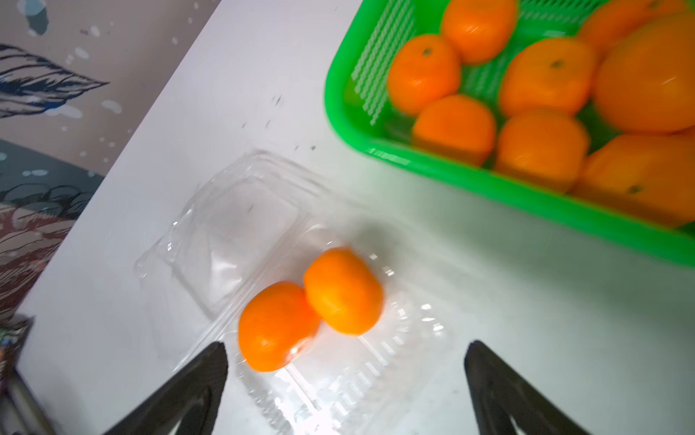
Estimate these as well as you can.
In this image, the depth of the oranges at (276,326) is roughly 202 millimeters.
The z-distance from the camera to the spot at (502,73) is 279 millimeters.
Ranking the spot at (192,210) and the spot at (467,129) by depth, the farther comes out as the spot at (192,210).
